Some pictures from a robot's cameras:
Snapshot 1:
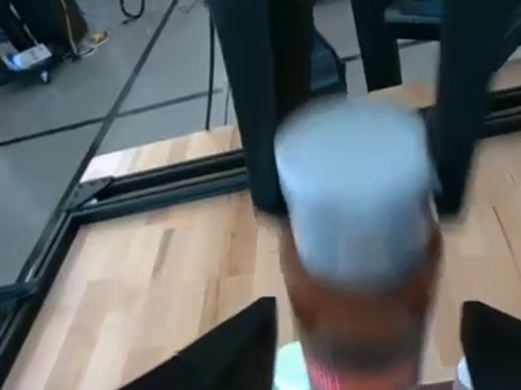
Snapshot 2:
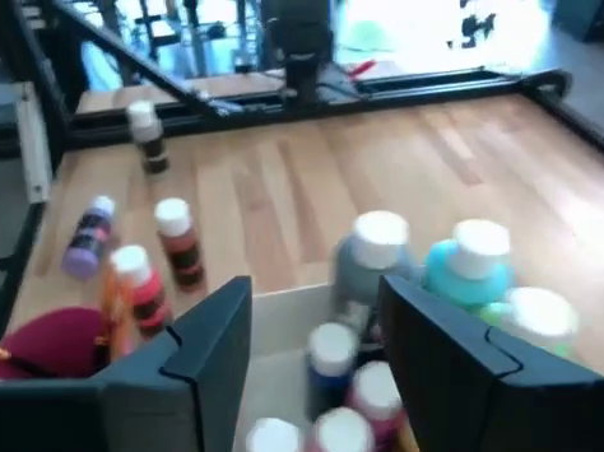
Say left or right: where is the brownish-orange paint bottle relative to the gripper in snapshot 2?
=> Left.
